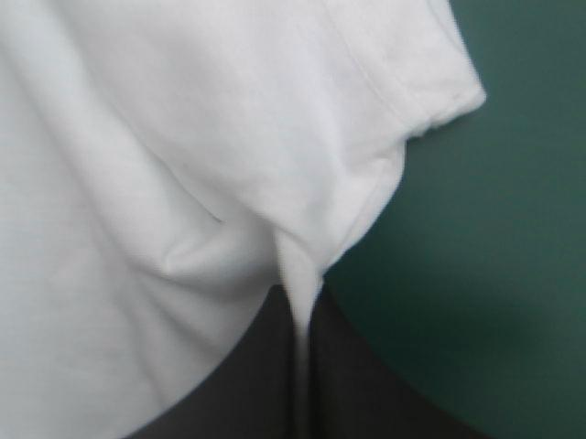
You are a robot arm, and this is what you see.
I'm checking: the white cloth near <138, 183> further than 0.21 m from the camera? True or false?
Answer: False
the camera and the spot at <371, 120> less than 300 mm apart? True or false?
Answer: True
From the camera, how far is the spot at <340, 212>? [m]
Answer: It's 0.133 m away.
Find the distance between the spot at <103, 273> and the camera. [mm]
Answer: Somewhere near 152 mm.
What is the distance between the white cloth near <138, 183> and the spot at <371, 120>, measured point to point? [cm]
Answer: ~7.3 cm
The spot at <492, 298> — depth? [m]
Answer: Somewhere near 0.138 m.
